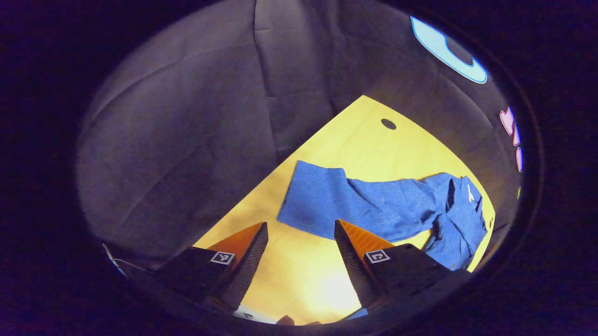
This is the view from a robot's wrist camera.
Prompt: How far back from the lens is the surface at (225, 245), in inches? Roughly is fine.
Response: The surface at (225, 245) sits about 4 in away.

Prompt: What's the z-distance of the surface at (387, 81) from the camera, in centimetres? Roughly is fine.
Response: Maybe 34 cm.

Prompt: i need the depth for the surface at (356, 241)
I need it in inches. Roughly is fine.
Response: Maybe 4 in.

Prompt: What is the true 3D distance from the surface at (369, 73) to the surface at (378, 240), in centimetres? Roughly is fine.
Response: Best guess: 54 cm.

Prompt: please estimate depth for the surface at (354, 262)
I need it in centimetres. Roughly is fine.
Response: The surface at (354, 262) sits about 8 cm away.

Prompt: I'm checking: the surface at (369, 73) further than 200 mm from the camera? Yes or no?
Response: yes

